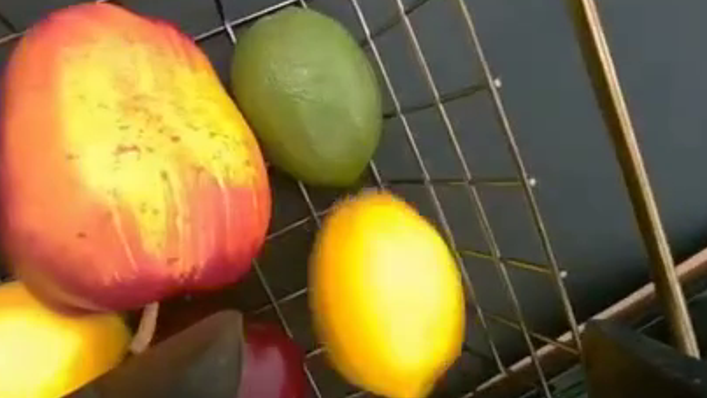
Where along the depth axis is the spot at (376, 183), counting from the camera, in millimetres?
About 250 mm
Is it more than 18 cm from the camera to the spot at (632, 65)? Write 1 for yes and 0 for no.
1
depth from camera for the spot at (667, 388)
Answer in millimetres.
About 77 mm
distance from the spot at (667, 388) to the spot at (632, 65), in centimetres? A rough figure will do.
About 21 cm
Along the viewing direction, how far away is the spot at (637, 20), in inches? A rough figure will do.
About 10 in
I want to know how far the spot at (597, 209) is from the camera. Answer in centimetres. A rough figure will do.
About 26 cm
